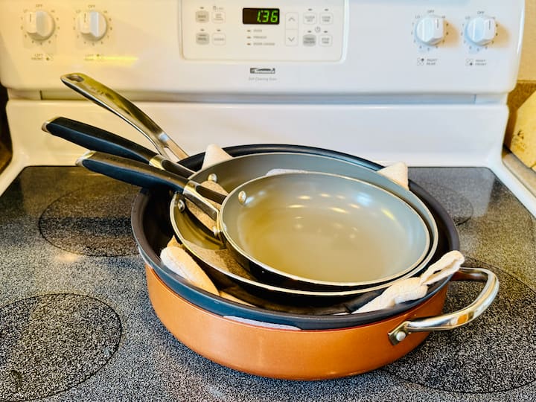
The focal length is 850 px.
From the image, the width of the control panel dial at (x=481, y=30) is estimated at 1.5 inches.
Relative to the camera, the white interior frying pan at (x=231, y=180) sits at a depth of 38.5 inches.
